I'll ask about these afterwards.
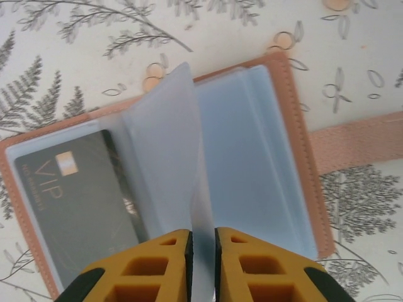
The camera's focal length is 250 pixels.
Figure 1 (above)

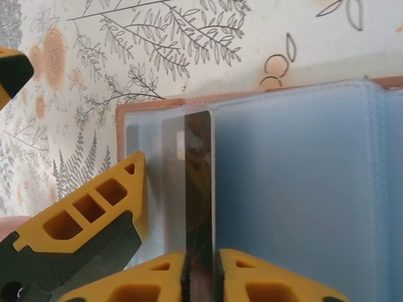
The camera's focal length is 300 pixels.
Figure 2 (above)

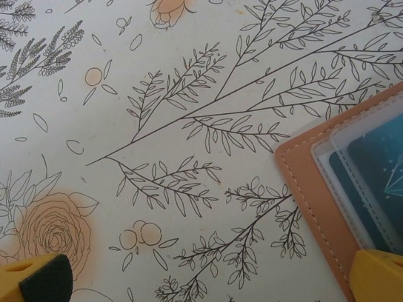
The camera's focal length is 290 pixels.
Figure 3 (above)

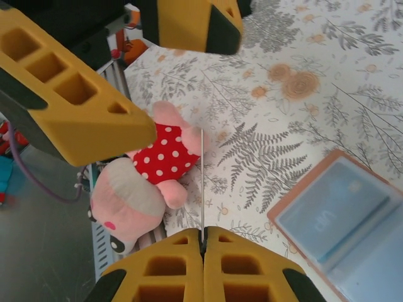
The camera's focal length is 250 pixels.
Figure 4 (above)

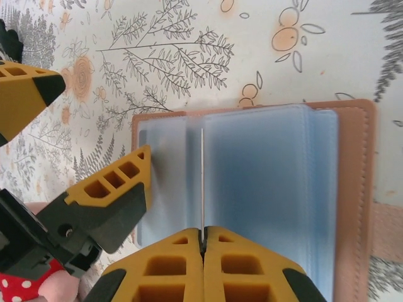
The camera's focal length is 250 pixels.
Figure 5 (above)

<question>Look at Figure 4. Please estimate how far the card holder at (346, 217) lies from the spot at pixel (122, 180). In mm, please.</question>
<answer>around 250 mm</answer>
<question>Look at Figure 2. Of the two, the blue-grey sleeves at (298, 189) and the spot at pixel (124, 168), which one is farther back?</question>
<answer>the spot at pixel (124, 168)</answer>
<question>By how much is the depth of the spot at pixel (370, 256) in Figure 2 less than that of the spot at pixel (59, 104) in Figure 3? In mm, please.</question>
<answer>65 mm</answer>
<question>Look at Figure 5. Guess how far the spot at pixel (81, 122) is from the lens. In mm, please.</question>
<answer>around 260 mm</answer>
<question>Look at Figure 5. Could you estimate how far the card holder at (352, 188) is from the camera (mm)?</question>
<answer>around 100 mm</answer>
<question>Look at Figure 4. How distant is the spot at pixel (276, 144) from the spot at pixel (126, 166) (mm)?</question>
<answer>around 196 mm</answer>
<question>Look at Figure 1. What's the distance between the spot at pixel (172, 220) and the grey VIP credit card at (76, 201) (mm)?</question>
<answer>around 50 mm</answer>
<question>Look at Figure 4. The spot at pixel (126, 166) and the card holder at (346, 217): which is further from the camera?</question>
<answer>the spot at pixel (126, 166)</answer>
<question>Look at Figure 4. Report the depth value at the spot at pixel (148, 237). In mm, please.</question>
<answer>around 347 mm</answer>
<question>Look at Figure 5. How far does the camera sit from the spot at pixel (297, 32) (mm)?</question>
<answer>around 115 mm</answer>
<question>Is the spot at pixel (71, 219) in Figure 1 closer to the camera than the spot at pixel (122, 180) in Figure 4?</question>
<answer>yes</answer>
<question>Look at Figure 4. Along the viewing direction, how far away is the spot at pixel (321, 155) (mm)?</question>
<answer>around 270 mm</answer>
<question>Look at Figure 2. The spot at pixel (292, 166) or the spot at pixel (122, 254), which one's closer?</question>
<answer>the spot at pixel (292, 166)</answer>
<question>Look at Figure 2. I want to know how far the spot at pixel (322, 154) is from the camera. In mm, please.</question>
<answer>around 83 mm</answer>
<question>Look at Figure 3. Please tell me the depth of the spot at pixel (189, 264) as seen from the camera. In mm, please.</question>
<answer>around 112 mm</answer>
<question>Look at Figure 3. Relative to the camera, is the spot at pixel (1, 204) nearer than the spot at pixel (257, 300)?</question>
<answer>no</answer>
